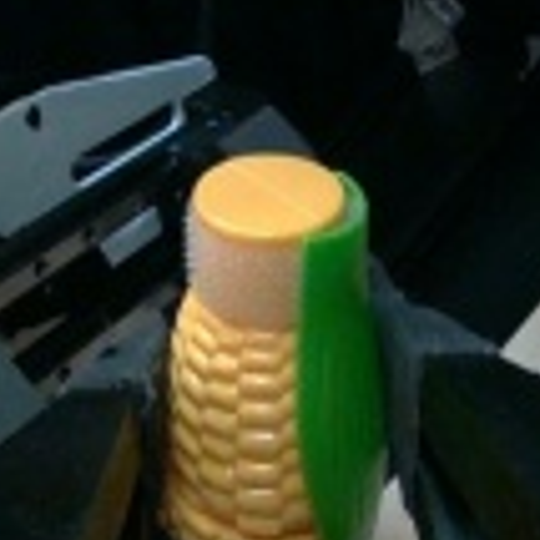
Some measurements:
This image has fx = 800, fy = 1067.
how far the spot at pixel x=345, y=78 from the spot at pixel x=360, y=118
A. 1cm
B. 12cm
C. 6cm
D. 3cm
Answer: D. 3cm
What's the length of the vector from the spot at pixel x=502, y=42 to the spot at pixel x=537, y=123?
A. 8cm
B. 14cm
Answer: A. 8cm
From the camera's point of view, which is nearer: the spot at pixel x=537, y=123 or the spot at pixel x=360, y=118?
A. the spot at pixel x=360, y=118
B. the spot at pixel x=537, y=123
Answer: B. the spot at pixel x=537, y=123
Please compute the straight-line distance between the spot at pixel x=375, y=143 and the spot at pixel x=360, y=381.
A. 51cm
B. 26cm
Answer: A. 51cm
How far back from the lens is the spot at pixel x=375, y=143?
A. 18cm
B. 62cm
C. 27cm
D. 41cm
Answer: B. 62cm
